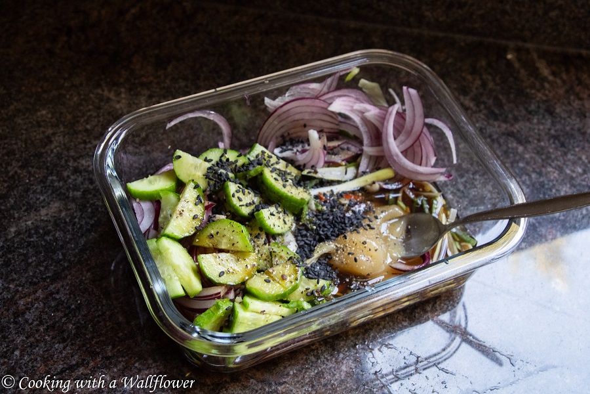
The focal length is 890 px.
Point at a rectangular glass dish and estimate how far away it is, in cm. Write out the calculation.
Position in the image: (244, 119)
Opposite edges: (110, 214), (520, 191)
Size in the image = √((520 - 110)² + (214 - 191)²) = 411 px
Physical size ≈ 20.7 cm
Depth = focal length · physical size / size in the image = 890 · 20.7 / 411 = 44.8 cm
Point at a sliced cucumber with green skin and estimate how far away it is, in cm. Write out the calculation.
Position in the image: (165, 270)
Opposite edges: (149, 239), (179, 296)
Size in the image = √((179 - 149)² + (296 - 239)²) = 64 px
Physical size ≈ 2.9 cm
Depth = focal length · physical size / size in the image = 890 · 2.9 / 64 = 40.3 cm
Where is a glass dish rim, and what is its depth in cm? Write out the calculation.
Position in the image: (284, 325)
Opposite edges: (120, 236), (507, 171)
Size in the image = √((507 - 120)² + (236 - 171)²) = 392 px
Physical size ≈ 18.3 cm
Depth = focal length · physical size / size in the image = 890 · 18.3 / 392 = 41.5 cm
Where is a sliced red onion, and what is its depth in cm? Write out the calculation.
Position in the image: (297, 121)
Opposite edges: (258, 132), (333, 112)
Size in the image = √((333 - 258)² + (132 - 112)²) = 78 px
Physical size ≈ 4.2 cm
Depth = focal length · physical size / size in the image = 890 · 4.2 / 78 = 47.9 cm
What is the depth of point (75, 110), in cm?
49.7
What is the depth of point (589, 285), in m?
0.466
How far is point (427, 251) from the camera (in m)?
0.445
